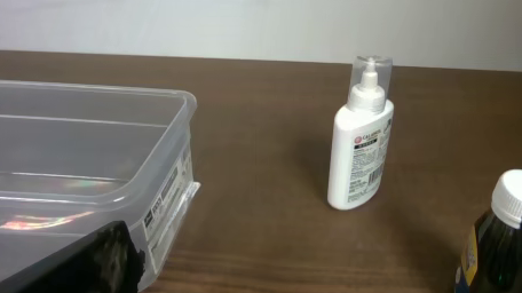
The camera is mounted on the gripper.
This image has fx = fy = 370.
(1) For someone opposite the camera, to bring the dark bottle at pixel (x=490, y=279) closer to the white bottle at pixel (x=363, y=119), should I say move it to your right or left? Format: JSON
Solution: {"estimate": "right"}
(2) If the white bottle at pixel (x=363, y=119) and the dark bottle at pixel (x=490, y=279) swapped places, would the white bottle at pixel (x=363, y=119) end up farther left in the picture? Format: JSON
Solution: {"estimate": "no"}
